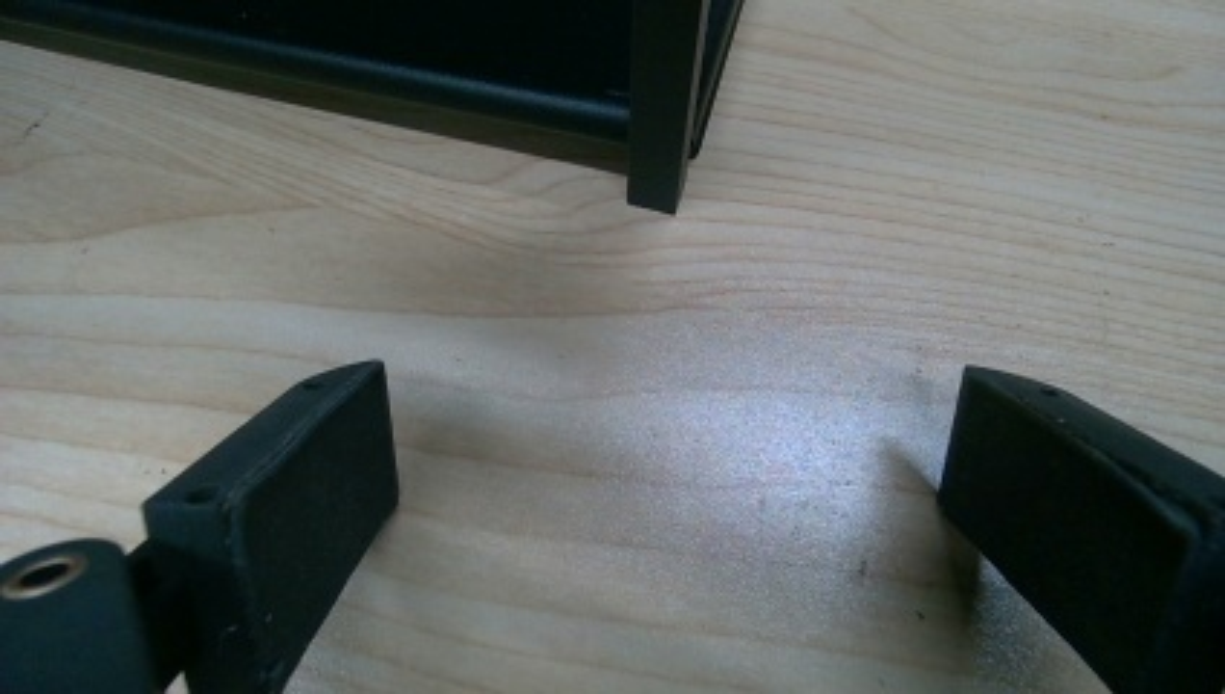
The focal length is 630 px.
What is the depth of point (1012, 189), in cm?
15.9
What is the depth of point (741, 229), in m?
0.154
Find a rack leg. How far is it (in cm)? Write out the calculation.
Pixel: (665, 99)
Edges: (631, 100), (694, 107)
Size in the image = √((694 − 631)² + (107 − 100)²) = 63 px
True size ≈ 1.3 cm
Distance = focal length × true size / size in the image = 630 × 1.3 / 63 = 13.0 cm
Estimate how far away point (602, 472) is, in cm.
13.0
